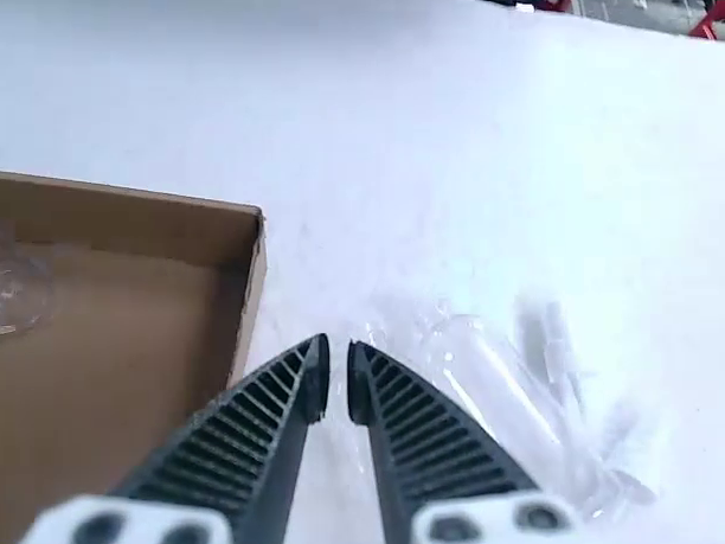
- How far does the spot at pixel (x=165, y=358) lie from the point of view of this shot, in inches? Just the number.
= 10.1
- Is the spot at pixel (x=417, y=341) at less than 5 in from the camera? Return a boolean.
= False
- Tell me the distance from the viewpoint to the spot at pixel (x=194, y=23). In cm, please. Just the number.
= 37.4
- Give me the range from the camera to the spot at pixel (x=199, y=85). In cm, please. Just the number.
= 34.6
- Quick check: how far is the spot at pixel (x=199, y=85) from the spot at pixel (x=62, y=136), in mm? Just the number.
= 87
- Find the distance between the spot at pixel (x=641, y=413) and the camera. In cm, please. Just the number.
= 26.6
